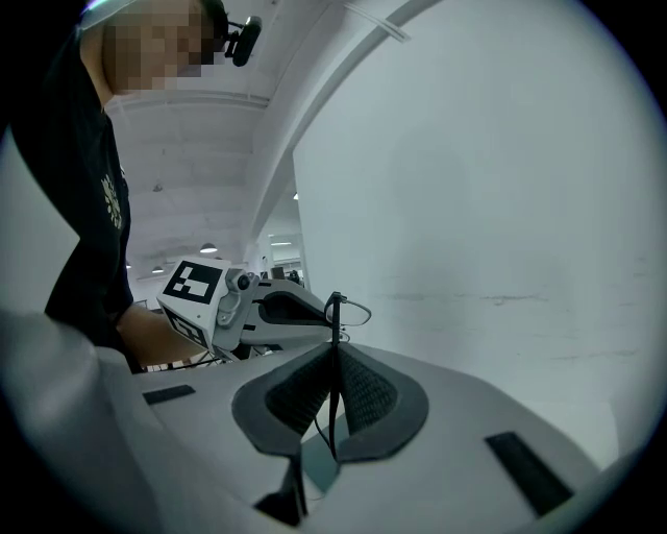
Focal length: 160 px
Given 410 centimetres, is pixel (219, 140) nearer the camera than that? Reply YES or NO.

YES.

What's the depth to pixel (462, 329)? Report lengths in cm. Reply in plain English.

Pixel (462, 329) lies at roughly 34.8 centimetres from the camera.

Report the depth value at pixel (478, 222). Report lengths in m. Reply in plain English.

From where the picture was taken, pixel (478, 222) is about 0.293 metres away.

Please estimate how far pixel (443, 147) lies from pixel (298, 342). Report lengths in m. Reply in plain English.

Going straight from pixel (443, 147) to pixel (298, 342) covers 0.542 metres.

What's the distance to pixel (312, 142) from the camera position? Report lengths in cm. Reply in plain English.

Pixel (312, 142) has a depth from the camera of 82.3 centimetres.

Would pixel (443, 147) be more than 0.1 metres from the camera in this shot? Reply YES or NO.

YES.

